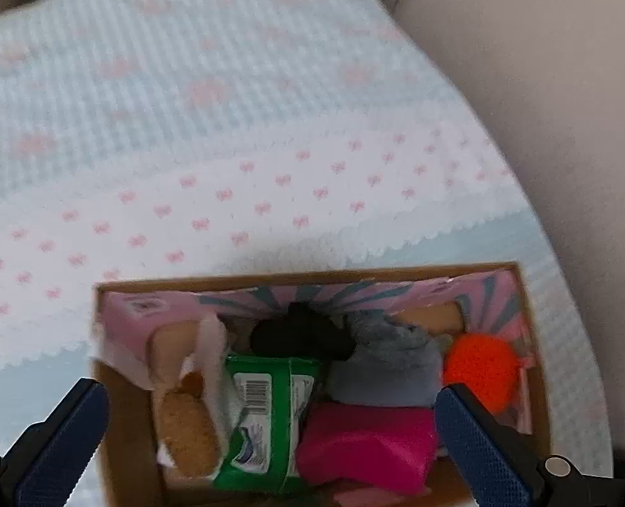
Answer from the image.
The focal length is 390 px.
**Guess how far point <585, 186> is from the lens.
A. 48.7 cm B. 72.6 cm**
A.

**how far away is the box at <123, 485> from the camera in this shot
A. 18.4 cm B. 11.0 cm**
A.

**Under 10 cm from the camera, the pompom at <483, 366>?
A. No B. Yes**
A.

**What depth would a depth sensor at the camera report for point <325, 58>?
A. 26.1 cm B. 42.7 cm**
B.

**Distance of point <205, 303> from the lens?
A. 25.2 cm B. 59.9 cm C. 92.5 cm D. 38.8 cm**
A.

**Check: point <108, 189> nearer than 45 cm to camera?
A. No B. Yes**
B.

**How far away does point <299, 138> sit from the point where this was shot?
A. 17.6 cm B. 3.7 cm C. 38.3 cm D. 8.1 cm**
C.

